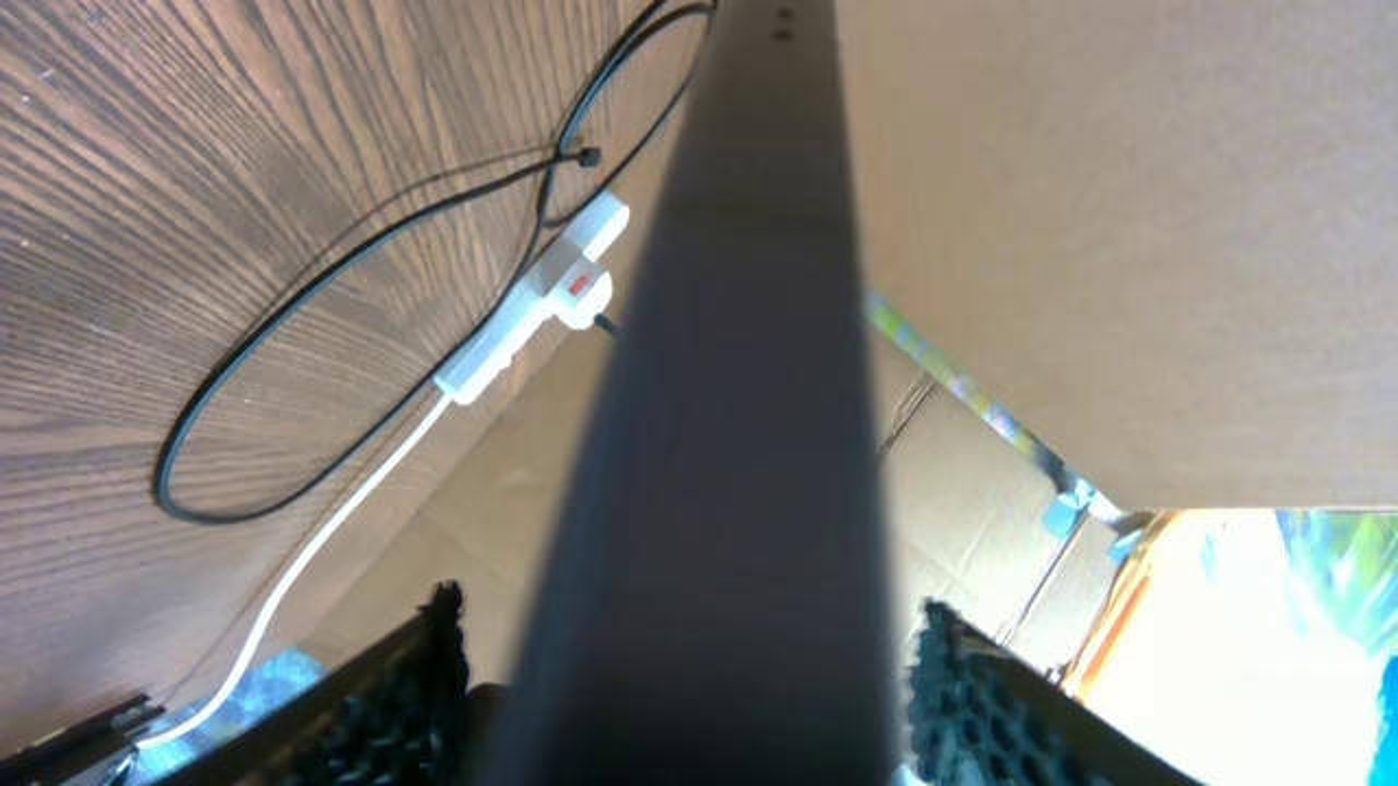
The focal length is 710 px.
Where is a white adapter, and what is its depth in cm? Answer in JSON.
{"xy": [560, 291], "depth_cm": 54.6}
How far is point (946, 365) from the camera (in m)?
1.05
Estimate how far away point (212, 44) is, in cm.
17.3
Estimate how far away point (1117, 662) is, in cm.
105.6
